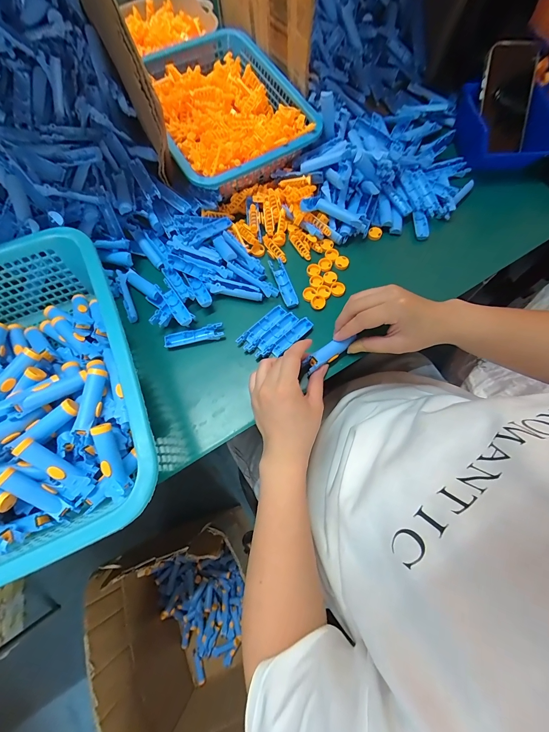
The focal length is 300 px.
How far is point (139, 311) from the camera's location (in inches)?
16.49

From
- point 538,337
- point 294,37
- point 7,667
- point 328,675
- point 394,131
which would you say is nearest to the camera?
point 328,675

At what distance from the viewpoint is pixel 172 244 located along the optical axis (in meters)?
0.42

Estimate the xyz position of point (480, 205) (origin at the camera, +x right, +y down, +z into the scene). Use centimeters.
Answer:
(32.4, -25.0, 48.0)

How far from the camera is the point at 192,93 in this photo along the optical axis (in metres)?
0.46

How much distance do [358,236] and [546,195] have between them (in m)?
0.32

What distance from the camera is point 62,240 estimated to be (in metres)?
0.36

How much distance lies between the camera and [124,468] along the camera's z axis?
31.3 centimetres

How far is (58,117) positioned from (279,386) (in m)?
0.49

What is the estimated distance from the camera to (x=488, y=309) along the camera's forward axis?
1.189 ft

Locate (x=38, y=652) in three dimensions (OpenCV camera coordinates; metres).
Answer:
(-0.667, 0.813, 0.806)

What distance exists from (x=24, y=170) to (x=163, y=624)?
3.443 ft

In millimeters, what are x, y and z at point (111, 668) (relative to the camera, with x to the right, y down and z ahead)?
(-335, 623, 585)

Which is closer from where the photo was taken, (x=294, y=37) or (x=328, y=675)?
(x=328, y=675)

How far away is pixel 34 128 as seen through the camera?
405mm

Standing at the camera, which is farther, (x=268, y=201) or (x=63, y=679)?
(x=63, y=679)

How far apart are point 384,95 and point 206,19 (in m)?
0.34

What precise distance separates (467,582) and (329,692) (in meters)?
0.13

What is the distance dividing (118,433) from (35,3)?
53.1 cm

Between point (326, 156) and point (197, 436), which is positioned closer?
point (197, 436)

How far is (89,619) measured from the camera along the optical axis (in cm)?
58.8

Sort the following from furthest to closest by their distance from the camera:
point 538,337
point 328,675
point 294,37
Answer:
point 294,37 > point 538,337 > point 328,675

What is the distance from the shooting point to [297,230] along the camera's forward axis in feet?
1.46
